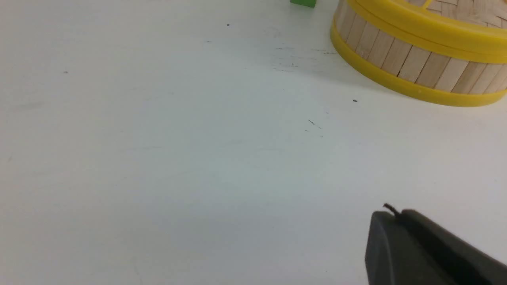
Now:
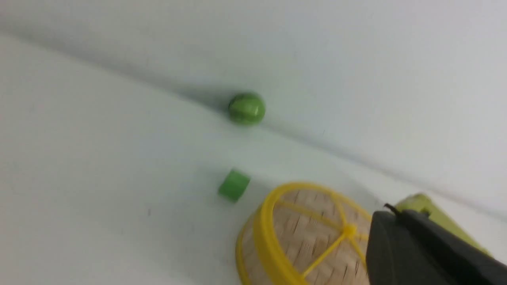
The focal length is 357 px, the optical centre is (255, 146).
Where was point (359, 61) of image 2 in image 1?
out of view
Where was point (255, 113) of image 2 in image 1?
out of view
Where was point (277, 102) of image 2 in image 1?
out of view
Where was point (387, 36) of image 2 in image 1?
out of view
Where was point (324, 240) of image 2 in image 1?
out of view
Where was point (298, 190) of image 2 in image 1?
out of view
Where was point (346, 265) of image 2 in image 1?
out of view
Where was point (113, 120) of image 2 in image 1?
out of view
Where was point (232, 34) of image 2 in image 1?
out of view
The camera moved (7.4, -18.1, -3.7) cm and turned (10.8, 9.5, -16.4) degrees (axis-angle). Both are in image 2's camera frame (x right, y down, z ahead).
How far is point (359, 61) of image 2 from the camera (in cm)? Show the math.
In image 1: out of view, so can't triangulate
Estimated depth ≈ 70.9 cm
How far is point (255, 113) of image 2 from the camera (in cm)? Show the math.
In image 1: out of view, so can't triangulate
Estimated depth ≈ 73.7 cm
